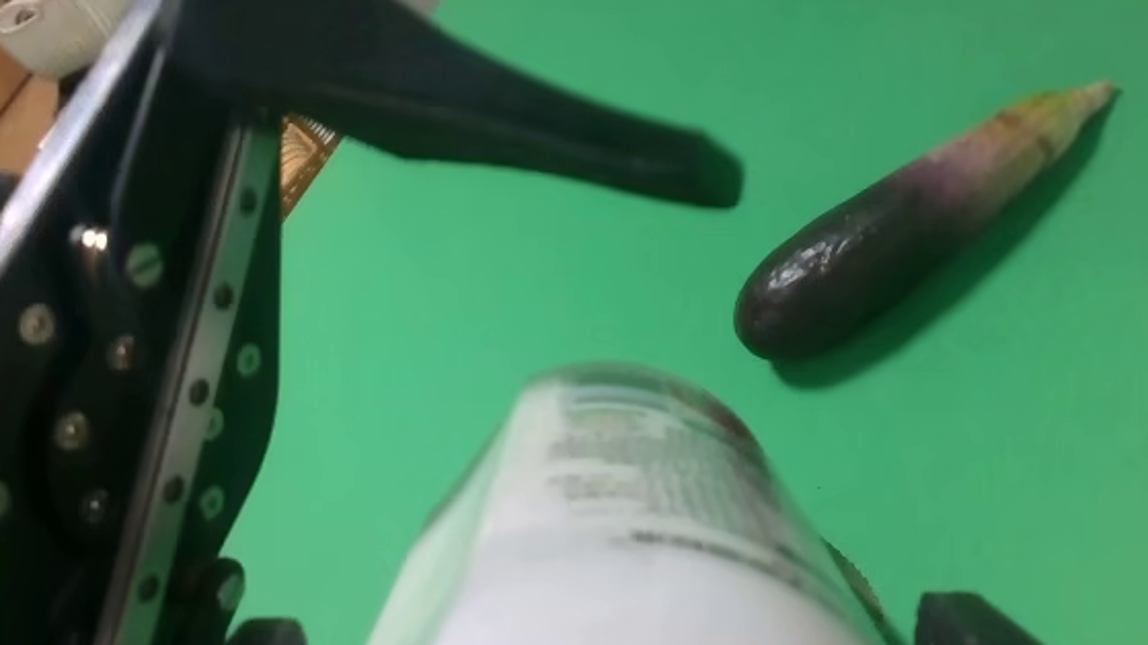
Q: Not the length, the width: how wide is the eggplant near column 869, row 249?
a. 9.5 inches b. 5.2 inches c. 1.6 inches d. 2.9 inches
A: c
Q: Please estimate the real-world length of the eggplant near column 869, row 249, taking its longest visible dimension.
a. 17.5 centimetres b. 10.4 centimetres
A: a
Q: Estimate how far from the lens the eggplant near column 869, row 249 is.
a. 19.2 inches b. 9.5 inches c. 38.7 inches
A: a
